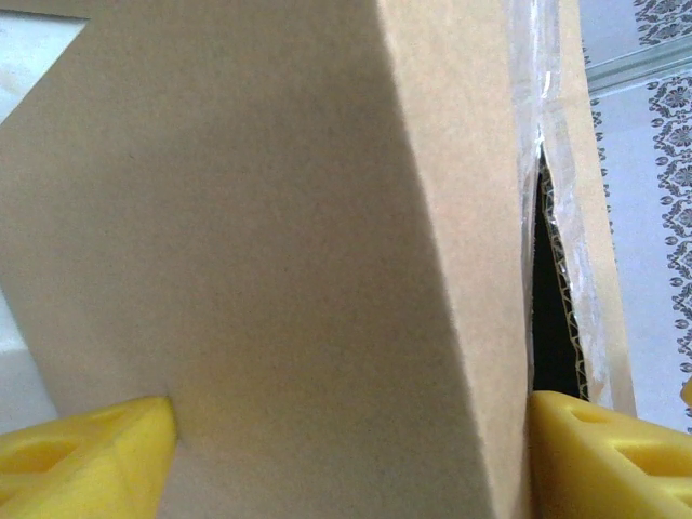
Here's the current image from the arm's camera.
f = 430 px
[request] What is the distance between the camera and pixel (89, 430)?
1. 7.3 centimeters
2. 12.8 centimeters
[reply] 1
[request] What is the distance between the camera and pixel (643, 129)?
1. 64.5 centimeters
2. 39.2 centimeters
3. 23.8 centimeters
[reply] 1
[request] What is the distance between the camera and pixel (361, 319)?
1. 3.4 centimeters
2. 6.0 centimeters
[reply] 2
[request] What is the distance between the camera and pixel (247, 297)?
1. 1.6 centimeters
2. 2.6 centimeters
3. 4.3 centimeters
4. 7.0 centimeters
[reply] 4
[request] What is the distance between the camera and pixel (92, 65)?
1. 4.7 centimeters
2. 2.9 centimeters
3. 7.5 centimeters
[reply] 3
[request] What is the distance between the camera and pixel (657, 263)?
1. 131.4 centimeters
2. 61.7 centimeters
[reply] 2
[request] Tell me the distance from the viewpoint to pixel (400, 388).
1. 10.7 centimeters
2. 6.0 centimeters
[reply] 2
